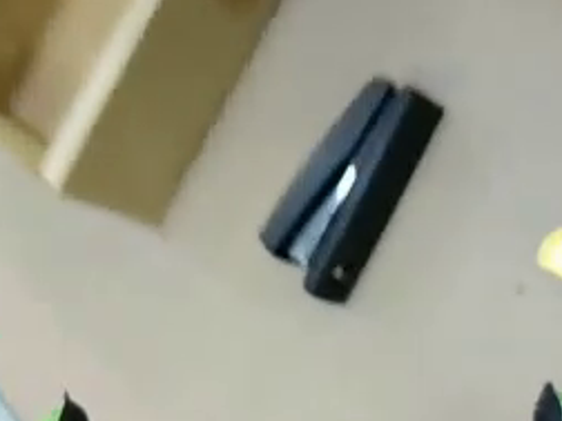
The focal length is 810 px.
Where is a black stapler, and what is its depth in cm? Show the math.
Pixel: (328, 221)
Edge pixels: (303, 267), (397, 87)
Size in pixels = √((397 − 303)² + (267 − 87)²) = 203 px
Real size ≈ 10.7 cm
Depth = focal length × real size / size in pixels = 810 × 10.7 / 203 = 42.7 cm
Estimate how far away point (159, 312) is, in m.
0.507
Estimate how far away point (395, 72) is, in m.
0.456
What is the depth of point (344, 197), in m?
0.415
